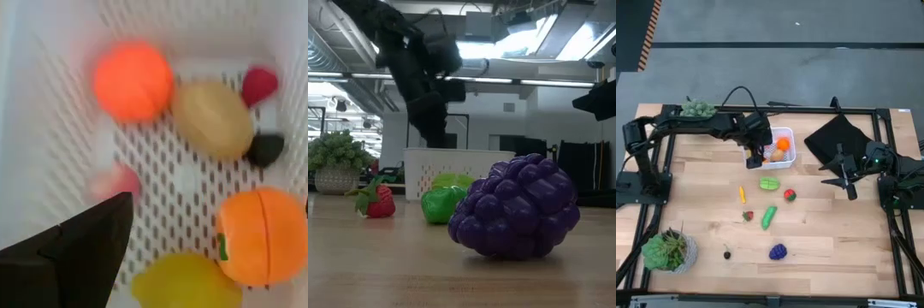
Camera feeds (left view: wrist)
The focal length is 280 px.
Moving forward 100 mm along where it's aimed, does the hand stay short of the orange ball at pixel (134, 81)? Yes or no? No
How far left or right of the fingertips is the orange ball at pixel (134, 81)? About 0.05 m to the left.
